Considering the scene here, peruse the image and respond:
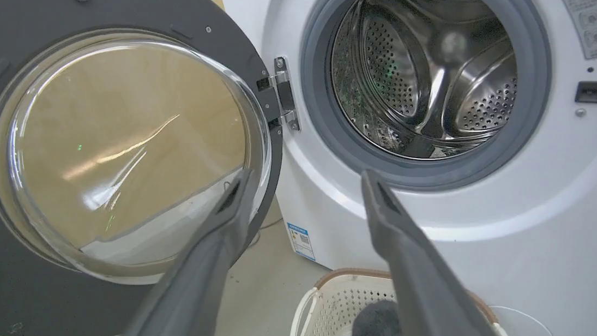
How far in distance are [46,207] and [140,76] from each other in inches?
8.30

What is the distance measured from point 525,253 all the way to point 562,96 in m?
0.213

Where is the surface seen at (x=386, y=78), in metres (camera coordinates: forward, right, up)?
(0.768, 0.258, 0.260)

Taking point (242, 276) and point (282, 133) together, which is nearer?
point (282, 133)

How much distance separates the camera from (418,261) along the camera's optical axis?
70 mm

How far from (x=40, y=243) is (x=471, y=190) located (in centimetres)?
59.4

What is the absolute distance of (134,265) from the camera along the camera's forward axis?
41.4cm

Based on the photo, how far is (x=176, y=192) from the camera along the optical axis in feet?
1.417

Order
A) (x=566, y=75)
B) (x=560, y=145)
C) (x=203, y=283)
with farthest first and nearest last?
1. (x=560, y=145)
2. (x=566, y=75)
3. (x=203, y=283)

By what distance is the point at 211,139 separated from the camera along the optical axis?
17.38 inches

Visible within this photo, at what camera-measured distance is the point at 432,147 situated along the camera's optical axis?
0.701m

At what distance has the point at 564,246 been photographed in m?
0.314

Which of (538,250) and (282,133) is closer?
(538,250)

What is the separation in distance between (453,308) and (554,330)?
20.37 inches

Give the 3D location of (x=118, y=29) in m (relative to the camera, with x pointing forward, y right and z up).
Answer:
(0.336, -0.231, 0.179)

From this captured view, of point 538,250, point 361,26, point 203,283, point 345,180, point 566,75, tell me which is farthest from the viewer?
point 361,26

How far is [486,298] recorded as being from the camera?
42.5 cm

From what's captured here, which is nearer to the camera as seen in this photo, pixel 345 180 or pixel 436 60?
pixel 345 180

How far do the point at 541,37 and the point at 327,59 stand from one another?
28.9 centimetres

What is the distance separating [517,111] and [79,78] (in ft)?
1.738

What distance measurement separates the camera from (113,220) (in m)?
0.392

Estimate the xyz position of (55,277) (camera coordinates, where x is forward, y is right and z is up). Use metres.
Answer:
(0.356, -0.330, -0.150)

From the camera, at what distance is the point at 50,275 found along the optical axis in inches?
13.96
